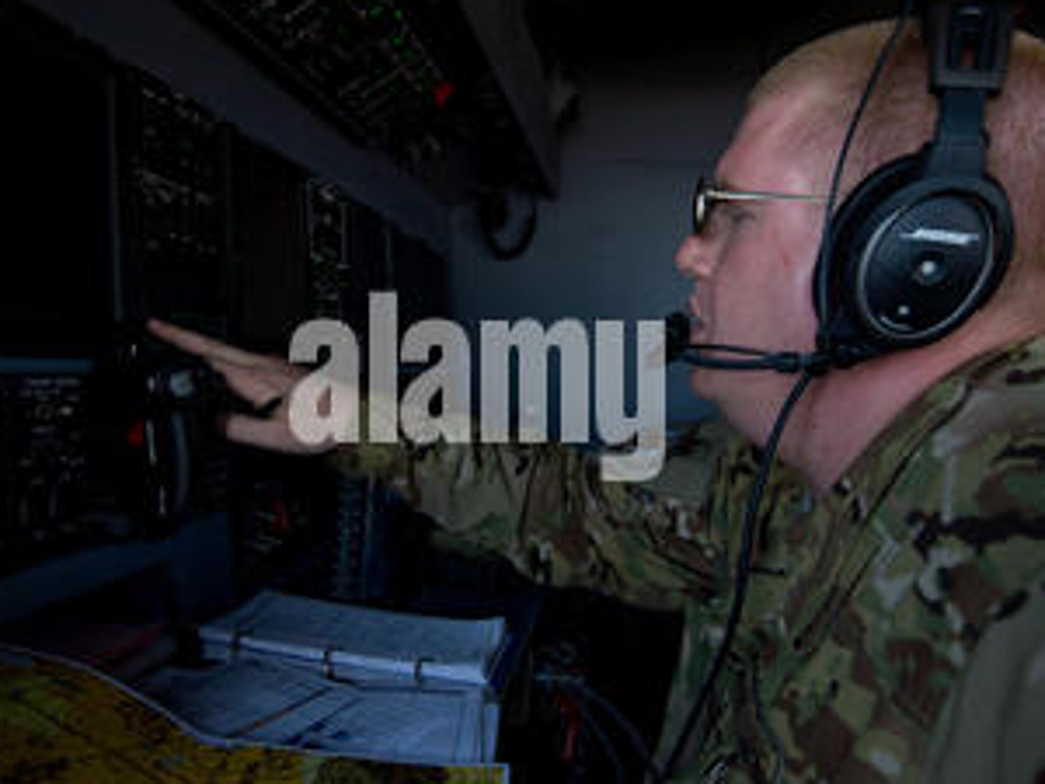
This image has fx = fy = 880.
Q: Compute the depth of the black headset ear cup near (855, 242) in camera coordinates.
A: Seen from the camera, the black headset ear cup near (855, 242) lies at a depth of 17.3 inches.
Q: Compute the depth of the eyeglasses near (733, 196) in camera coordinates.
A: Seen from the camera, the eyeglasses near (733, 196) lies at a depth of 20.0 inches.
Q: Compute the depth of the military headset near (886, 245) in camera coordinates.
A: Seen from the camera, the military headset near (886, 245) lies at a depth of 16.9 inches.
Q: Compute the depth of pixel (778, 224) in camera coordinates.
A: Seen from the camera, pixel (778, 224) lies at a depth of 19.5 inches.
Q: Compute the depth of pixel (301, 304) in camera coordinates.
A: Seen from the camera, pixel (301, 304) lies at a depth of 26.2 inches.
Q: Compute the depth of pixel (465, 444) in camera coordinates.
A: Seen from the camera, pixel (465, 444) lies at a depth of 25.2 inches.
